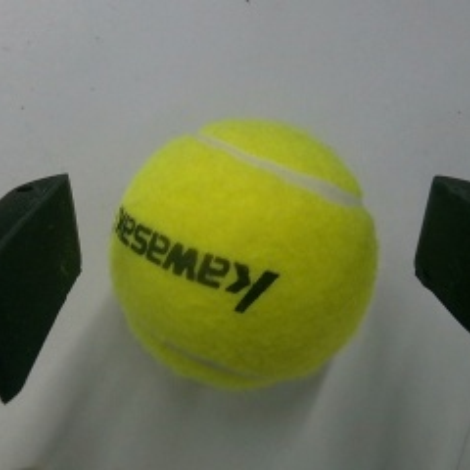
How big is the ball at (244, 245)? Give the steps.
Physical span ≈ 6.0 cm
Opposite edges: (244, 120), (244, 386)
Span in the image = 386 − 120 = 266 px
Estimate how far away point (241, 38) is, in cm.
18.4
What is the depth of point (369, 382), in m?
0.136
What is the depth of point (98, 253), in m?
0.140
